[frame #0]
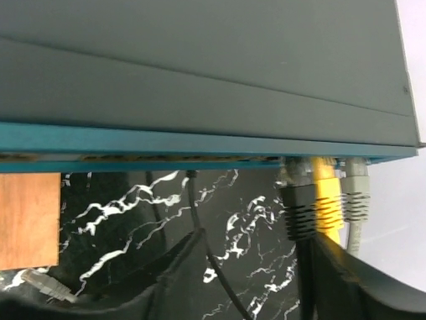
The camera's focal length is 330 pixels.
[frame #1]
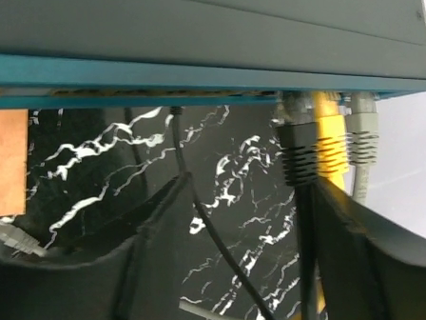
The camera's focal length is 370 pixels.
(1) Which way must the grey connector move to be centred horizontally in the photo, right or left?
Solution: right
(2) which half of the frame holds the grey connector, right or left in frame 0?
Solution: left
